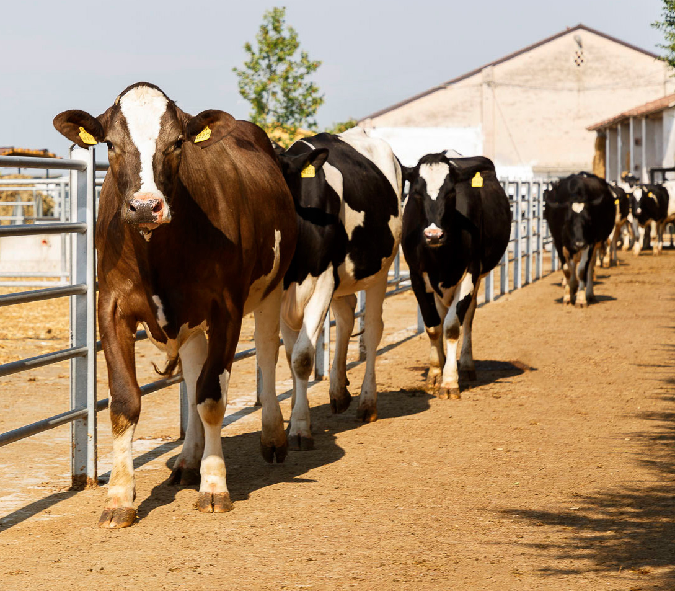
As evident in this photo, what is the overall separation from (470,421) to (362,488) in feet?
7.05

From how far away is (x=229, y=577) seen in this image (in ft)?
14.4

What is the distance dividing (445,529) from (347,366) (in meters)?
5.77

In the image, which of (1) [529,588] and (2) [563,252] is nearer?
(1) [529,588]

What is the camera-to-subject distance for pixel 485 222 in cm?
997

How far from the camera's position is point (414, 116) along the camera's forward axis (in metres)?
54.4

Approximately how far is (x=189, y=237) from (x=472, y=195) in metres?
4.59

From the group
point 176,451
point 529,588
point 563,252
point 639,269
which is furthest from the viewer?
point 639,269

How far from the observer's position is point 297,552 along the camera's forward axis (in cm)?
472

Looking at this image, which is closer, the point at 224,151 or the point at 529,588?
the point at 529,588

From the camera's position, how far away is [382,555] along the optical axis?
4.68 meters

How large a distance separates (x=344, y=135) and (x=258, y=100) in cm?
2963

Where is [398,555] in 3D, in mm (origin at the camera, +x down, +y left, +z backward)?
(1154, -269, -4678)

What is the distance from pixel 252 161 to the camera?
617cm

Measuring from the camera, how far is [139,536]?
196 inches

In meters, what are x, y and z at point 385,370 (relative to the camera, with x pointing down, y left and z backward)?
(0.75, -0.48, -10.55)

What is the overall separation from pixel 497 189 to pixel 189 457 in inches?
210

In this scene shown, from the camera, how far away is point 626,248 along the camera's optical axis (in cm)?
3199

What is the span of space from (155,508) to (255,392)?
386cm

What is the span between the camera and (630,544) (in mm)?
4825

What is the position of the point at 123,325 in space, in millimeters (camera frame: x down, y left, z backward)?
(152, 1073, -5272)

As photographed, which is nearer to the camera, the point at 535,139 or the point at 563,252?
the point at 563,252

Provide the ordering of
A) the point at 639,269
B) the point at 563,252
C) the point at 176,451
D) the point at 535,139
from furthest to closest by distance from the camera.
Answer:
the point at 535,139, the point at 639,269, the point at 563,252, the point at 176,451
